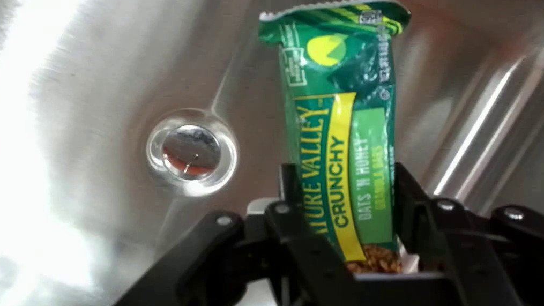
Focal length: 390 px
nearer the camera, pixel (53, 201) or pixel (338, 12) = pixel (338, 12)
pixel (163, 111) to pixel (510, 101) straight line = 23.2 cm
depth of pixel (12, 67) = 25.4 cm
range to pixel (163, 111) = 26.8 cm
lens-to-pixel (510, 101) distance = 26.1 cm
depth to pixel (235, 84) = 26.3 cm
